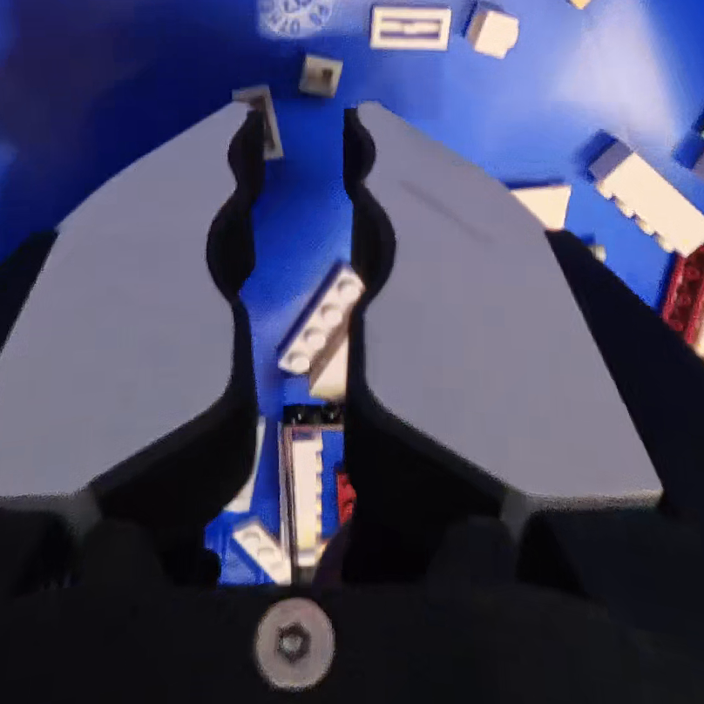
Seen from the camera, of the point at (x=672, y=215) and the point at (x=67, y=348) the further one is the point at (x=672, y=215).
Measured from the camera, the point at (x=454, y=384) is 7.8 centimeters away.
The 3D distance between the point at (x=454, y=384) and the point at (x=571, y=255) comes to 2.8 centimeters.
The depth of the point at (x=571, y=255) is 9.2 centimeters.
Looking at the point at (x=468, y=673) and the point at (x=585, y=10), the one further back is the point at (x=585, y=10).
